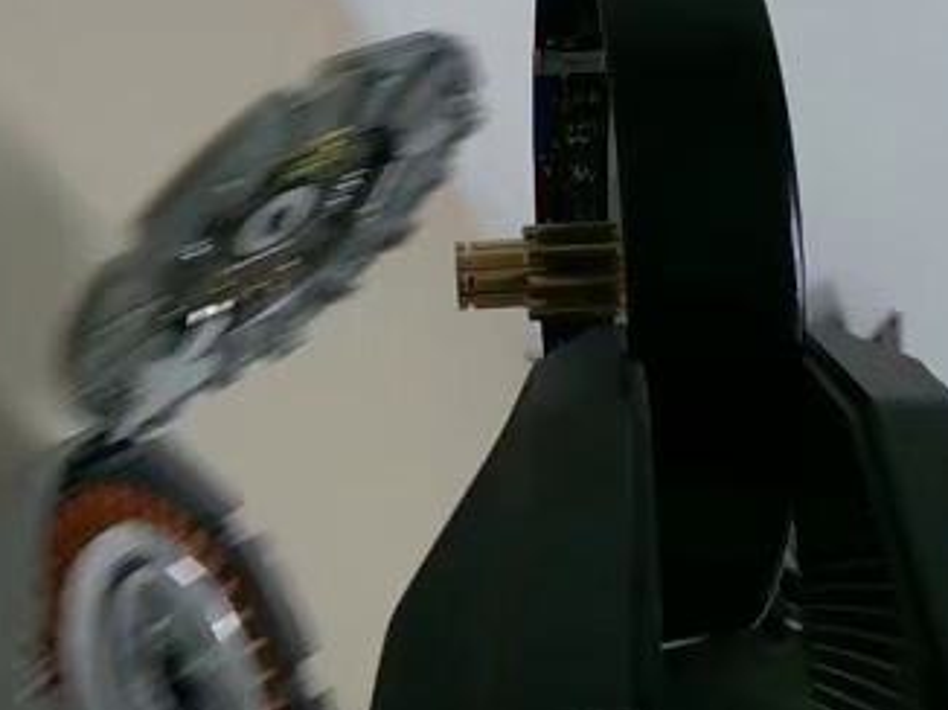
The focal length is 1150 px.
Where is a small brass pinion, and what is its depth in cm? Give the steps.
Position in the image: (536, 272)
Opposite edges: (542, 225), (542, 321)
Size in pixels = 321 − 225 = 96 px
True size ≈ 1.0 cm
Depth = focal length × true size ÷ size in pixels = 1150 × 1.0 ÷ 96 = 12.0 cm
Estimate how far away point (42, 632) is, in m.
0.17
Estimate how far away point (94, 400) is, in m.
0.19
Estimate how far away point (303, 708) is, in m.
0.23
